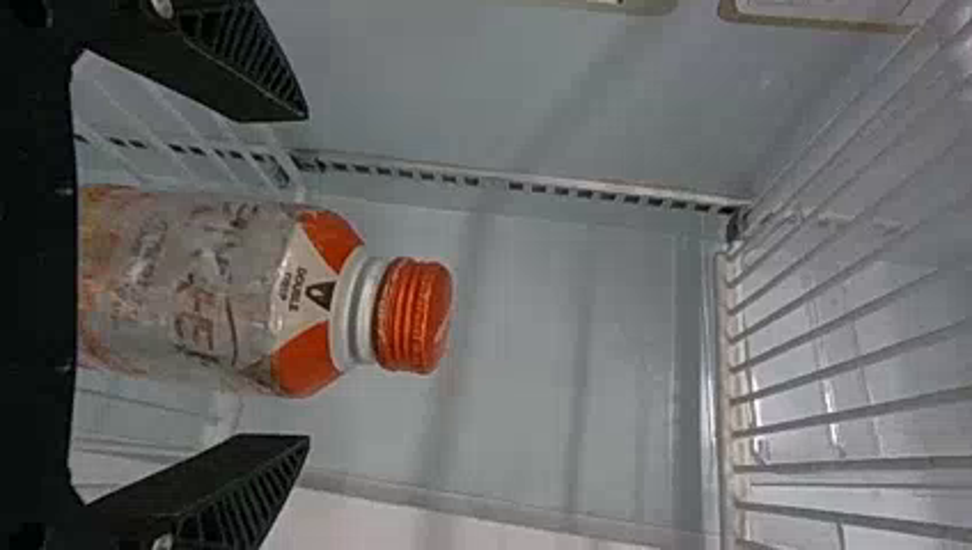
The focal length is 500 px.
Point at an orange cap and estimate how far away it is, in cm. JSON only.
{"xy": [413, 308], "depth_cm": 15.1}
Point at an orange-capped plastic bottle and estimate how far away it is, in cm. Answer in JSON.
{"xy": [241, 299], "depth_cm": 14.2}
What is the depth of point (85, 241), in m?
0.149
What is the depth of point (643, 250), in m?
0.323
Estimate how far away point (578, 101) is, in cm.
23.8
